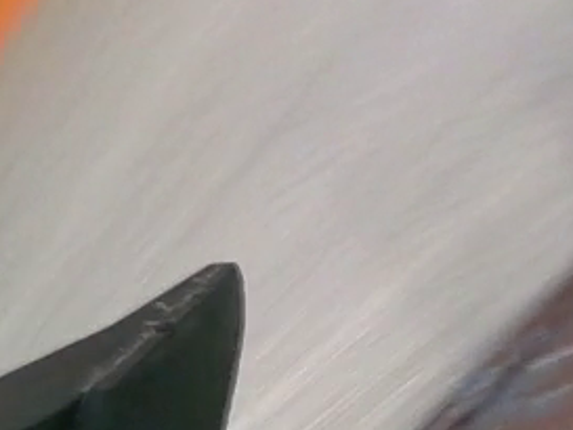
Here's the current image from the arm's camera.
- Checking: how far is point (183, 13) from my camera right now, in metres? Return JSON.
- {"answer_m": 0.345}
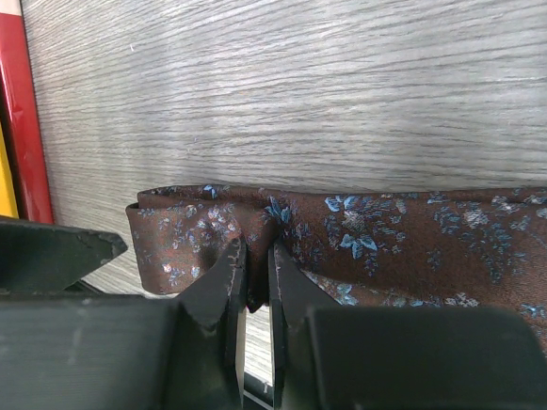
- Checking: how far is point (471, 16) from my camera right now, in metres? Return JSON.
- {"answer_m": 0.100}
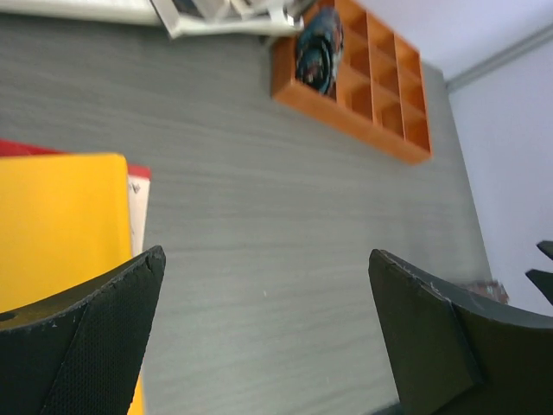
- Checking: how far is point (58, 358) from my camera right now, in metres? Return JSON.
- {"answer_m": 0.072}
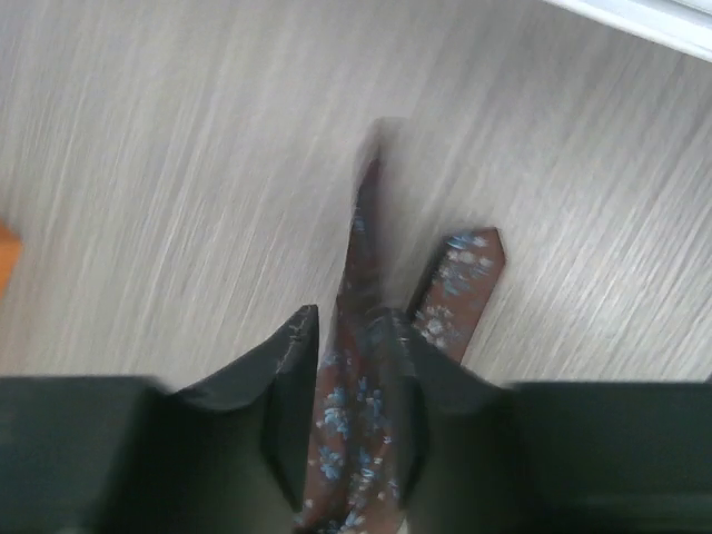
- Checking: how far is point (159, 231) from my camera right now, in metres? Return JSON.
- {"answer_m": 0.271}
